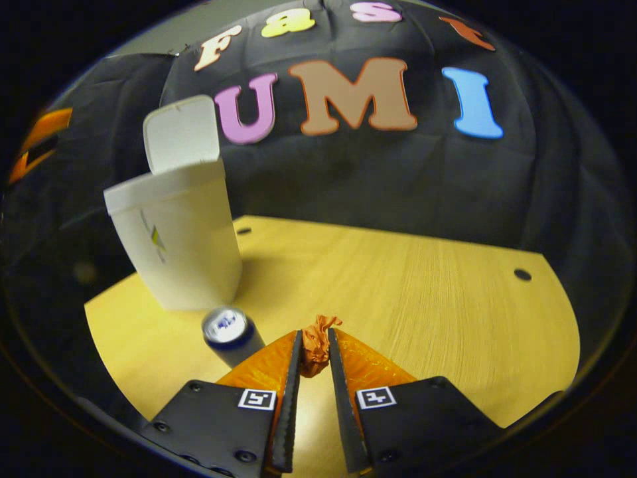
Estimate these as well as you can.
[request] How far apart are the pop can located at (229,335) and the surface at (437,392) in real space, point to point? No need to be exact. Reply in plain English. If something is missing from the image, reply "can't see it".
[reply] It's about 18 centimetres.
[request] Give a pixel on the orange crumpled paper, and its distance along the optical axis in centimeters. If something is missing from the image, reply "can't see it".
[reply] (316,345), 12 centimetres
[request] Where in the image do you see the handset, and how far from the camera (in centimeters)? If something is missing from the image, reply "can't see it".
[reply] can't see it
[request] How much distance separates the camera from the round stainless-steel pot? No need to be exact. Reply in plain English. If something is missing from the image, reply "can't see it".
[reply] can't see it
[request] At which pixel can you see the bin, and how far away, in centimeters? If something is missing from the image, reply "can't see it".
[reply] (178,242), 28 centimetres
